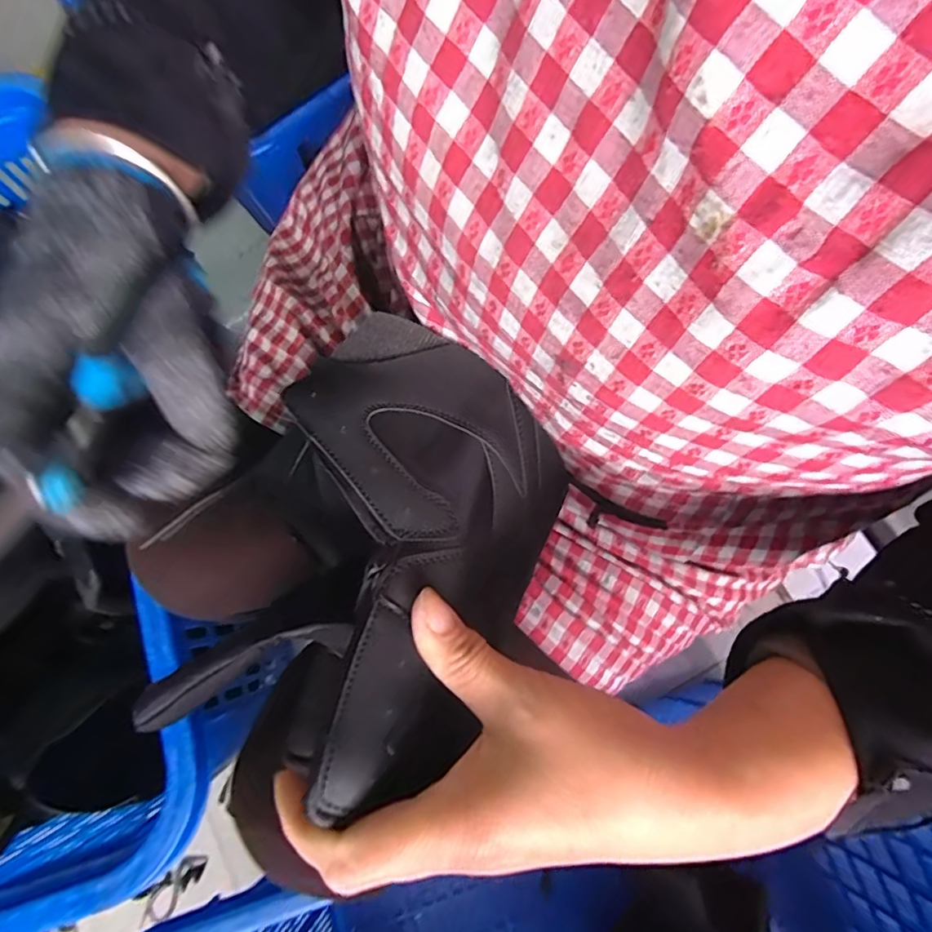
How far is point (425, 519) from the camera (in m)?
0.215
